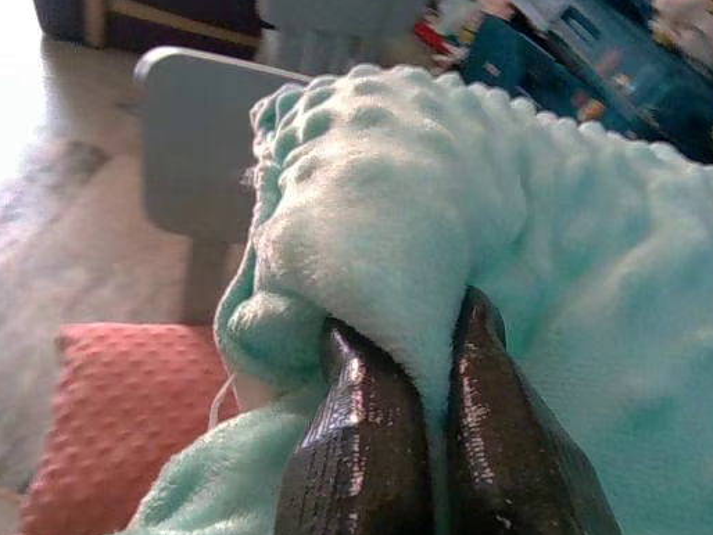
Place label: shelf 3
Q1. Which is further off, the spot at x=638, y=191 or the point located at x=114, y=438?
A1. The point located at x=114, y=438

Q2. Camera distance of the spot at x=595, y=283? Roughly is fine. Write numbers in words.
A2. One hundred twenty millimetres

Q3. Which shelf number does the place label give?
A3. Shelf 3

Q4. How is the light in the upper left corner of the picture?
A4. Very bright and washed out

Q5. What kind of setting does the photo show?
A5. A cluttered indoor space

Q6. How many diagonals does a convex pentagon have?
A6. A convex pentagon has five diagonals.

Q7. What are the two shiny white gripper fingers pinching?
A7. The gripper fingers are dark rather than white, and they are pinching a soft mint-green fabric.

